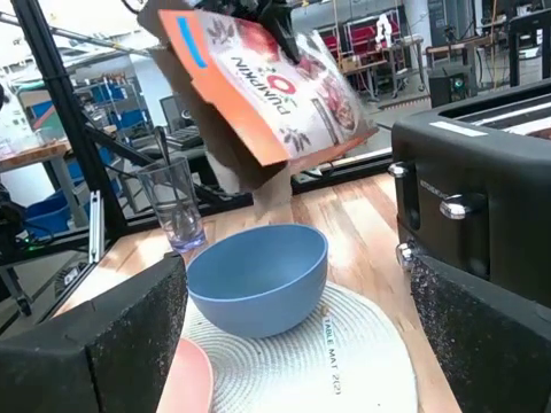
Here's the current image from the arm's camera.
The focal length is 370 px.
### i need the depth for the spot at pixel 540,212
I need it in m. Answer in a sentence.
The spot at pixel 540,212 is at a depth of 0.198 m.

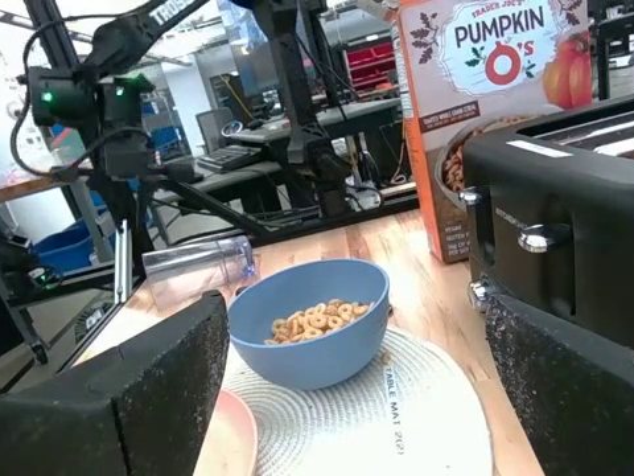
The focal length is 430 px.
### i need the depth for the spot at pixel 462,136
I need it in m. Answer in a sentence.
The spot at pixel 462,136 is at a depth of 0.480 m.

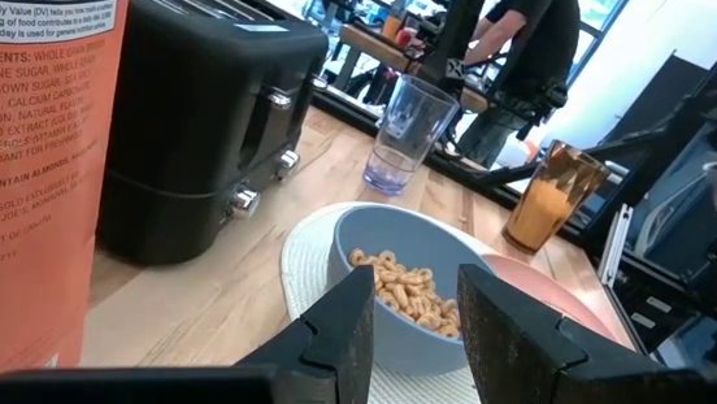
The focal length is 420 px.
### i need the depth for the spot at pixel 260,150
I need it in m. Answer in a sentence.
The spot at pixel 260,150 is at a depth of 0.349 m.

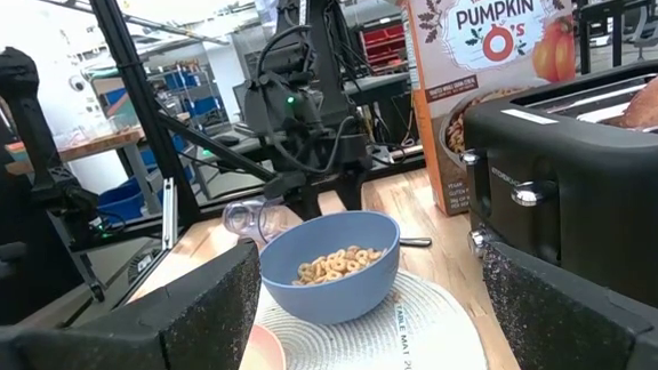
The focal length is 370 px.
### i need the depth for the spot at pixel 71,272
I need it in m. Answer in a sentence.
The spot at pixel 71,272 is at a depth of 2.755 m.

